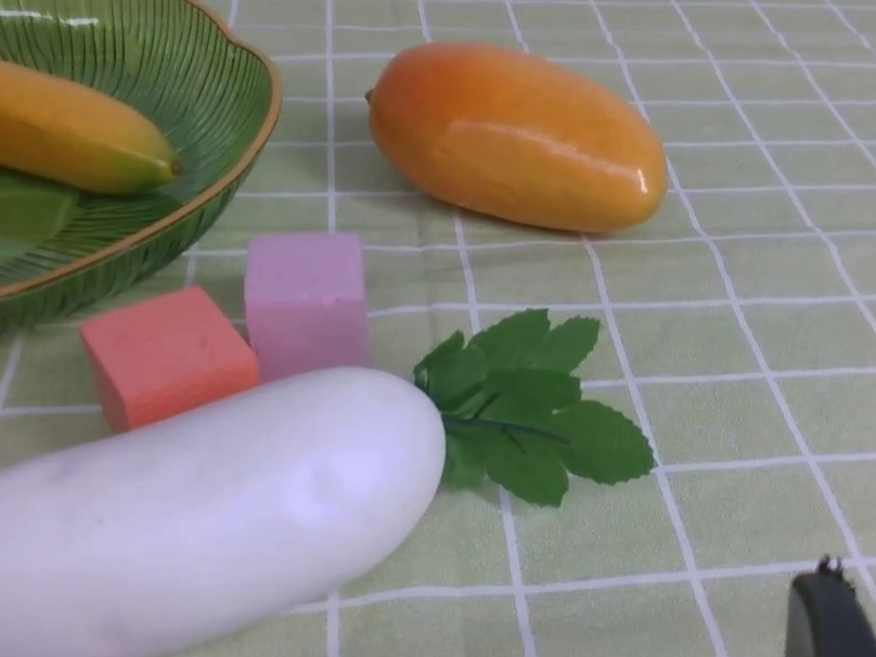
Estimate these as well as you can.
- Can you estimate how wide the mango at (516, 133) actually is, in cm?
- 6.1 cm
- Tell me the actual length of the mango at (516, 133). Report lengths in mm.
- 118 mm
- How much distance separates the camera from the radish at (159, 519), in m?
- 0.203 m
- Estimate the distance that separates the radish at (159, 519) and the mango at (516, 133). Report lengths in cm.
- 20.6 cm
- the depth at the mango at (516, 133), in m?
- 0.354 m
